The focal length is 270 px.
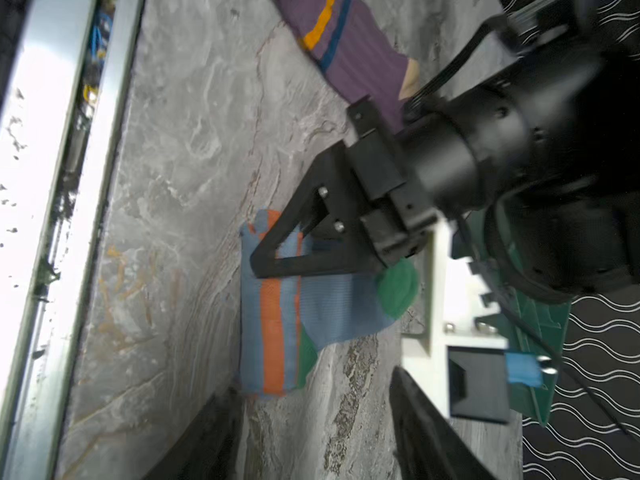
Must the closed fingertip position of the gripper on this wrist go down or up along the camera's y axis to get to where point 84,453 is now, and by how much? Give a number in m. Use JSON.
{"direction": "down", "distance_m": 0.049}

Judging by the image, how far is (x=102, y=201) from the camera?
13.8 cm

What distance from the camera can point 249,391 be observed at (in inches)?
6.13

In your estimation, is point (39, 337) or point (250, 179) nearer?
point (39, 337)

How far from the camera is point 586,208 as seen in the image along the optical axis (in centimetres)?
13.8

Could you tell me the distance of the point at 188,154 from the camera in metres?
0.165

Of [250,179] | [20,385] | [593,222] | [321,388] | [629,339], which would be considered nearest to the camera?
[20,385]

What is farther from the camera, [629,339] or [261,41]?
[629,339]

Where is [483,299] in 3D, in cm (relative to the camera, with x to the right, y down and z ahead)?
(8.3, 2.8, 13.9)

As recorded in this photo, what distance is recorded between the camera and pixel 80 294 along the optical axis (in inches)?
5.17

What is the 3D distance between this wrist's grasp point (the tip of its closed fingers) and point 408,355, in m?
0.056

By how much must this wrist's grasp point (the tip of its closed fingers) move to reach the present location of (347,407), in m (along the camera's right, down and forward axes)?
(0.027, 0.091, 0.149)

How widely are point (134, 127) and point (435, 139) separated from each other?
0.160 meters

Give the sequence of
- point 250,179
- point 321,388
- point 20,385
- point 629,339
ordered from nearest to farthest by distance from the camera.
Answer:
point 20,385 → point 250,179 → point 321,388 → point 629,339

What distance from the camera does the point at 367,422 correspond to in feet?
0.854

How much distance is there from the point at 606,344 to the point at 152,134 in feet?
2.472

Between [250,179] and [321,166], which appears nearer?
[321,166]

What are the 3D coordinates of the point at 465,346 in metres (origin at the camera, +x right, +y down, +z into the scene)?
(0.065, 0.045, 0.123)

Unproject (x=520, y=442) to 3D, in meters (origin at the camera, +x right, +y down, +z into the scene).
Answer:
(0.396, 0.373, 0.545)

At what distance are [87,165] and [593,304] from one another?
76.4cm

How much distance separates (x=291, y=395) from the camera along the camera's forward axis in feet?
0.678

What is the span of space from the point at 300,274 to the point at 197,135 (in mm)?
105

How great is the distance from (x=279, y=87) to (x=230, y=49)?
0.134 ft

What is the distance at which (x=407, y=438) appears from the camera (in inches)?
3.36

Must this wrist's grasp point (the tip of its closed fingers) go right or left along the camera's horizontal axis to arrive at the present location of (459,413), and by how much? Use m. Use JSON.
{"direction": "right", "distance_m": 0.063}

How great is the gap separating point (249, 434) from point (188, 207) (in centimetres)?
14.8

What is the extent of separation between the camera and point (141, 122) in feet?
0.491
